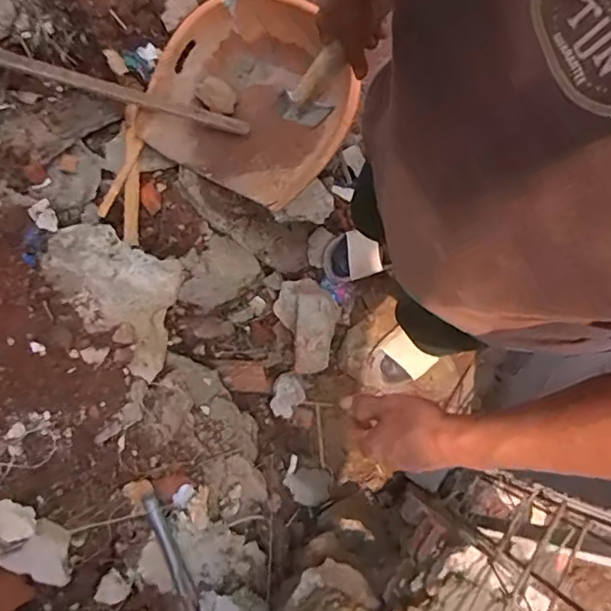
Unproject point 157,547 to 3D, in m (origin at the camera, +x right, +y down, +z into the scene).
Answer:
(-0.246, 0.404, 0.926)

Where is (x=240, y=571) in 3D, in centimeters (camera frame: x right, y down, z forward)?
(-12.1, 49.9, 103.7)

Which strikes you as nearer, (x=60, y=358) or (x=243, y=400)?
(x=60, y=358)

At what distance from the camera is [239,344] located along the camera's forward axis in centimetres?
120.3

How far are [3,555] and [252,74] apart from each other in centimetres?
103.2

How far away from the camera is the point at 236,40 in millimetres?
1198

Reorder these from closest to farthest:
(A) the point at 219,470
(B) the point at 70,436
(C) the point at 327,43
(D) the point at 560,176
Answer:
(D) the point at 560,176, (C) the point at 327,43, (B) the point at 70,436, (A) the point at 219,470

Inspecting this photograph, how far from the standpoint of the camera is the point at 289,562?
1086 mm

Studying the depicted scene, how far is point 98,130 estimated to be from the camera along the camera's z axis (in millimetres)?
1190

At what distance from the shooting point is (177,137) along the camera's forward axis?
115.9 cm

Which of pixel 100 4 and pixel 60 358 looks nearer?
pixel 60 358

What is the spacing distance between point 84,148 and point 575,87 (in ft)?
3.681

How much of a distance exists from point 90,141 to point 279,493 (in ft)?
2.830

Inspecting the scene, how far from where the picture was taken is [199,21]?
114.7 centimetres

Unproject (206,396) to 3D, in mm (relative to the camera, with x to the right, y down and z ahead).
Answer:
(-191, 176, 1065)

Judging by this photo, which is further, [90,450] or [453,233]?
[90,450]

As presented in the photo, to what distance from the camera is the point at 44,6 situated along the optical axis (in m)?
1.126

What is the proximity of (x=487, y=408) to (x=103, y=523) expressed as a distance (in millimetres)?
818

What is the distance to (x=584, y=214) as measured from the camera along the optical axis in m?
0.269

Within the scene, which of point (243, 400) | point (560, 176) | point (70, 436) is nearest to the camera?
point (560, 176)

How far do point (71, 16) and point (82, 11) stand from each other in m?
0.025

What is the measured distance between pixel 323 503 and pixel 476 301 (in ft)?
2.875

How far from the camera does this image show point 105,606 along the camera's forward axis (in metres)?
0.906
